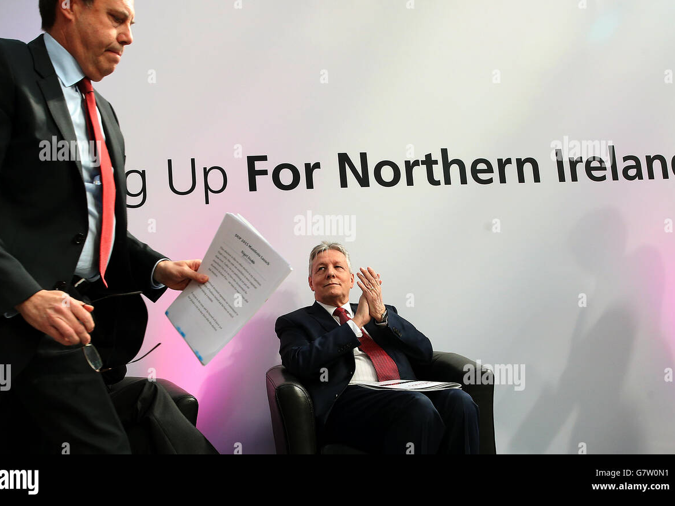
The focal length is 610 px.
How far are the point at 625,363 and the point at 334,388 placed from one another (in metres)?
1.91

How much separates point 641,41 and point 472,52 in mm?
1098

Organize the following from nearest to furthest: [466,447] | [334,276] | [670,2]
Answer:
[466,447] → [334,276] → [670,2]

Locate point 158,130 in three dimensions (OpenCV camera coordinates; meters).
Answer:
(-1.01, -0.69, 3.42)

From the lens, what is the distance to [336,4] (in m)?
3.63

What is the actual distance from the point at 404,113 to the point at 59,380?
2.74m

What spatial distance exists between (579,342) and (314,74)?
7.39 ft

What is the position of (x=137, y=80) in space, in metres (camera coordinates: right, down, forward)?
(-1.13, -0.97, 3.41)

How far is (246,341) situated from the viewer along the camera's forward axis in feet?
11.3

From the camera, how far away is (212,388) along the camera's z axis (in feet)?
11.1

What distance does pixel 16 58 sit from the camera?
4.69ft

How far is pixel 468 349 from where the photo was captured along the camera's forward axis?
364cm

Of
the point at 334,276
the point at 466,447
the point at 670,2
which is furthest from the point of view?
the point at 670,2

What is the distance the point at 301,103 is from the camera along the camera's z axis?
3.56m

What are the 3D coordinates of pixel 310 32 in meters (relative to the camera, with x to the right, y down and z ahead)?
(-0.16, -1.30, 3.58)

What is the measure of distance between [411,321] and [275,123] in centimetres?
141

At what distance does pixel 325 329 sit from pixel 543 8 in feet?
7.97

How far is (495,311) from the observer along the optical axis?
366 cm

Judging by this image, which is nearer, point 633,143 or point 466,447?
point 466,447

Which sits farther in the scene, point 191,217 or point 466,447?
point 191,217

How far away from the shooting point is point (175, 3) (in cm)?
348

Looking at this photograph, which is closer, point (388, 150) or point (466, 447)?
point (466, 447)

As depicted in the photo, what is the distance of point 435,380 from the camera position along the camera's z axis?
323 cm
